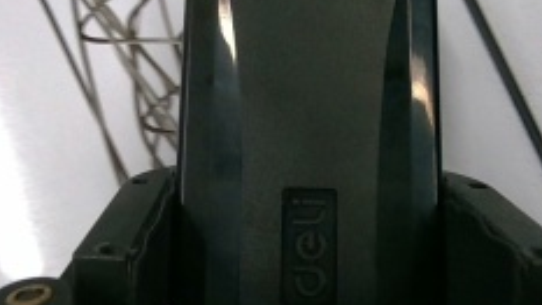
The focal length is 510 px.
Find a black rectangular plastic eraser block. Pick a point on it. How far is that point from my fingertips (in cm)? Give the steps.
Where the fingertips would meet: at (290, 196), depth: about 11.2 cm
Black rectangular plastic eraser block: at (308, 278), depth: about 7.8 cm
Ahead = object depth - fingertip depth = 7.8 - 11.2 = -3.4 cm
Right of the fingertips: about 0.0 cm
Down from the fingertips: about 1.0 cm
Distance = sqrt(ahead^2 + right^2 + down^2) = sqrt((-3.4)^2 + 0.0^2 + 1.0^2) = 3.5 cm
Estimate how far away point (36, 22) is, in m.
0.12
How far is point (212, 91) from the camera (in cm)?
8.2
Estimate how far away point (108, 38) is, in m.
0.13
